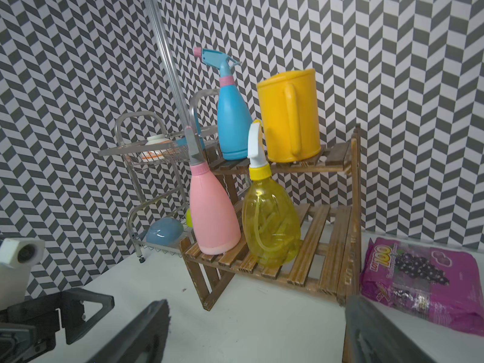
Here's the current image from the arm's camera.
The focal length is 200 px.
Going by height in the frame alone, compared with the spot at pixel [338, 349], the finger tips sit higher.
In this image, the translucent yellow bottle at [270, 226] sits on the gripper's right.
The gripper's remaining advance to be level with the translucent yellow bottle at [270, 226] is 18 cm.
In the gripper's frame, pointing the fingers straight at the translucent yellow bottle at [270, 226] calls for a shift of 4 cm right and 9 cm down.
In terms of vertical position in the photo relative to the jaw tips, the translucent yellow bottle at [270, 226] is further up.
